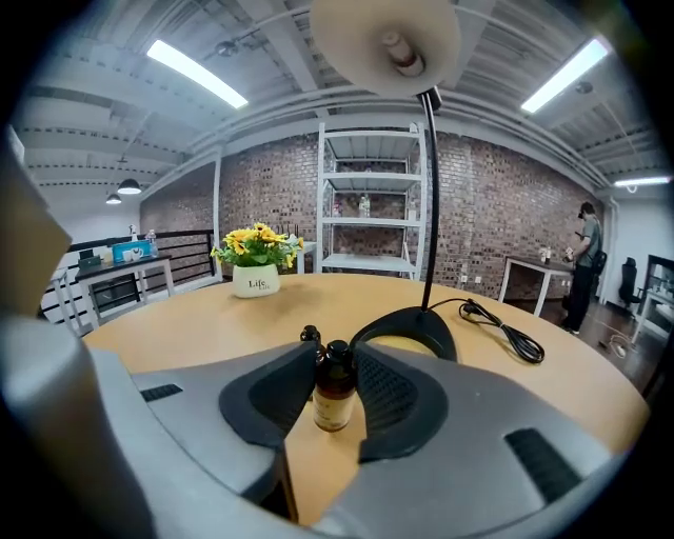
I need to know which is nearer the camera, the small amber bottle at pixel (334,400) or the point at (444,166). the small amber bottle at pixel (334,400)
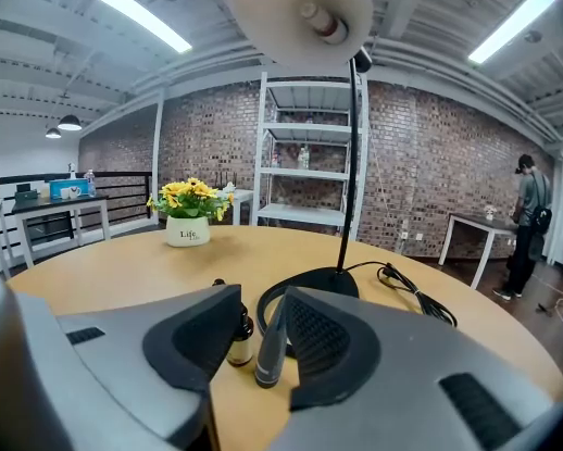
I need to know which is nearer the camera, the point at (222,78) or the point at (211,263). the point at (211,263)
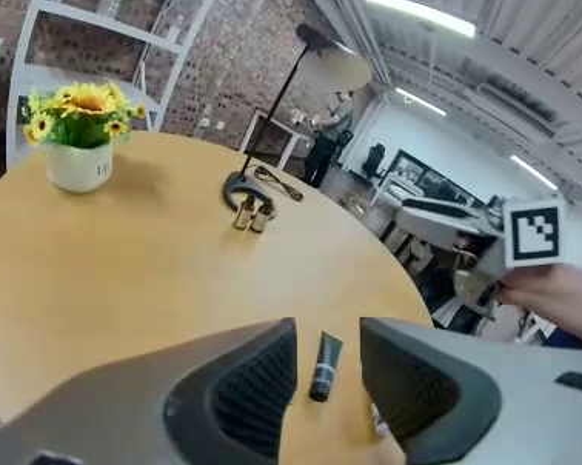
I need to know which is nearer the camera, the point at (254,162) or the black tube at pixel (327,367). the black tube at pixel (327,367)
